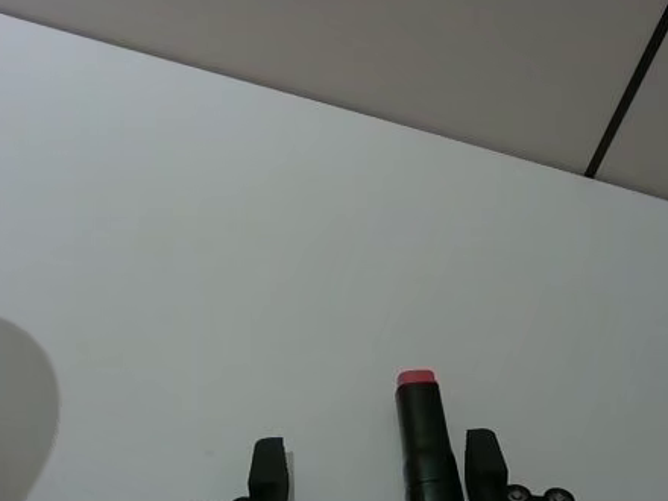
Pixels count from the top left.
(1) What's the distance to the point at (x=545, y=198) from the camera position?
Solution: about 235 millimeters
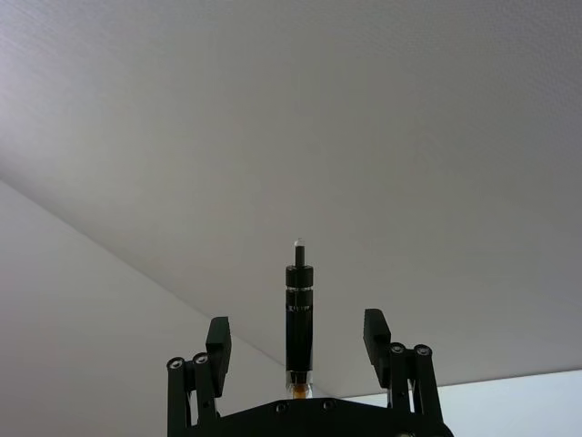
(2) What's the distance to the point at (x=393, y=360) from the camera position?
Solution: about 136 millimeters
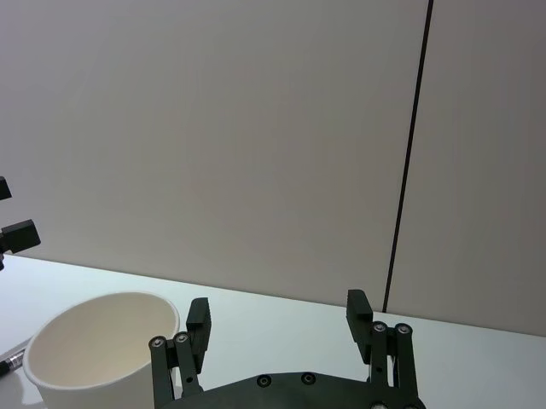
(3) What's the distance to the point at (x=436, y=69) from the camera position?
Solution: about 300 millimeters
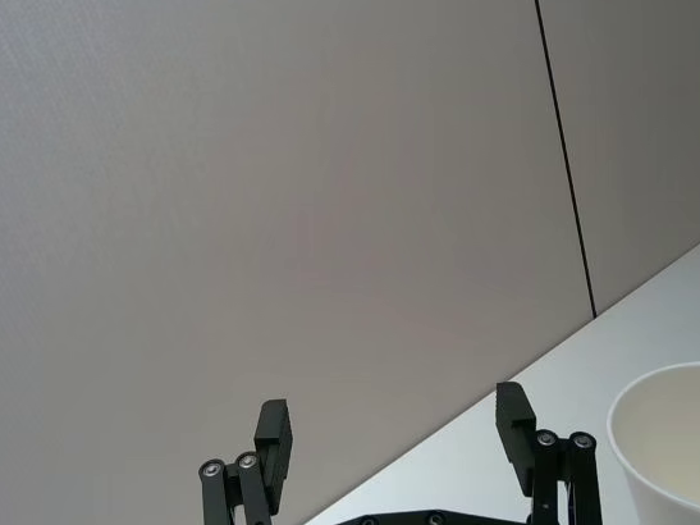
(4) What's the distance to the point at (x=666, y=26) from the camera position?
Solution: about 462 millimeters
